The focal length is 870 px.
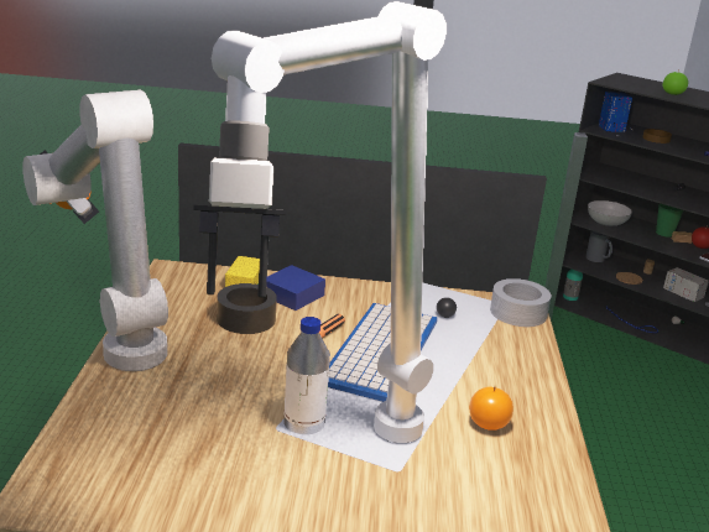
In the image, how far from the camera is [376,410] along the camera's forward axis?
1341 millimetres

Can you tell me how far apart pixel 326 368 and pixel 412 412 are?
0.499 feet

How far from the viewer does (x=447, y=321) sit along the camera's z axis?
1.687 m

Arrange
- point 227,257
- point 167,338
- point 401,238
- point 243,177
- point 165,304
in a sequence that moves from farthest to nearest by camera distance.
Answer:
point 227,257 > point 167,338 > point 165,304 > point 401,238 > point 243,177

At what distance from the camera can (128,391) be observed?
4.564ft

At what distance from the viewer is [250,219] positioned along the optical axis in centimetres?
206.3

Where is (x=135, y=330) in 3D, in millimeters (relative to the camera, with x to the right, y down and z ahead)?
(-362, 107, 1433)

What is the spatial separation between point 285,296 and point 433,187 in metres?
0.507

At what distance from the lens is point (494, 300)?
67.43 inches

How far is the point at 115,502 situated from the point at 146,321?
0.352 meters

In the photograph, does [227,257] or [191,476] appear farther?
[227,257]

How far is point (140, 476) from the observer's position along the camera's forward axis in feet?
3.964

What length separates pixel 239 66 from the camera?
3.135ft

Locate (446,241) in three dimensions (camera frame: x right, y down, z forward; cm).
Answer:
(21.5, -5.7, 205.4)

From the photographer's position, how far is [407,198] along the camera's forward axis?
113.9 centimetres

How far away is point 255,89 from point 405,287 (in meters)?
0.375

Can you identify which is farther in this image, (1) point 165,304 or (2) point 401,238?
(1) point 165,304
